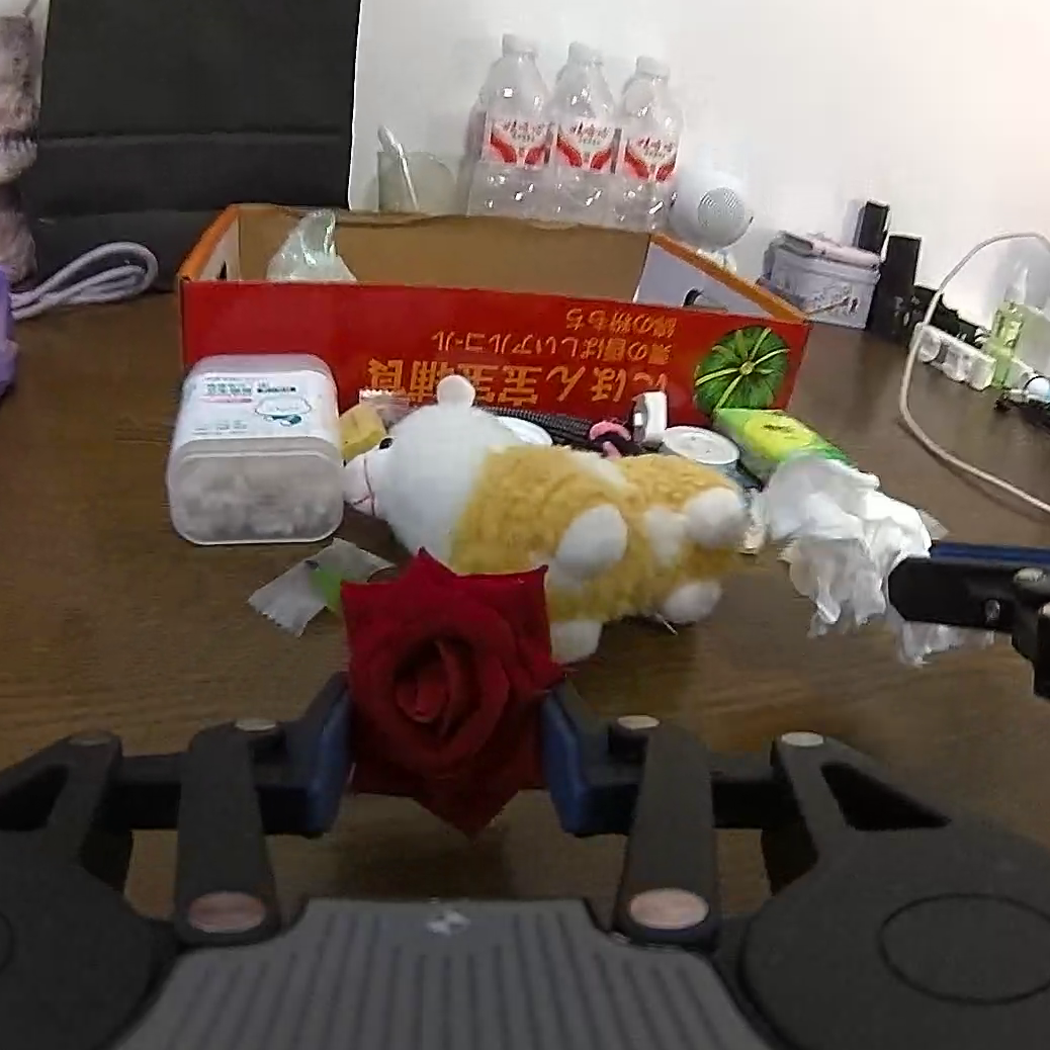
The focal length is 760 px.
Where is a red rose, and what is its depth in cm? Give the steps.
Position in the image: (443, 688)
Endpoints: (351, 699), (554, 688)
Size in pixels = √((554 - 351)² + (699 - 688)²) = 203 px
Real size ≈ 3.4 cm
Distance = focal length × real size / size in pixels = 760 × 3.4 / 203 = 12.7 cm
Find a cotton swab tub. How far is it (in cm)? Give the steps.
Position in the image: (256, 460)
Endpoints: (169, 451), (341, 448)
Size in pixels = √((341 - 169)² + (451 - 448)²) = 172 px
Real size ≈ 6.0 cm
Distance = focal length × real size / size in pixels = 760 × 6.0 / 172 = 26.5 cm
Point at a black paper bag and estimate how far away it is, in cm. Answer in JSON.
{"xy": [205, 51], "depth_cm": 46.7}
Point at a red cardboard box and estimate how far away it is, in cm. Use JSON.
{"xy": [494, 344], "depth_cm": 34.5}
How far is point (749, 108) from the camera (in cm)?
64.0
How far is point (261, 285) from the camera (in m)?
0.312
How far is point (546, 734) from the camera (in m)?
0.117
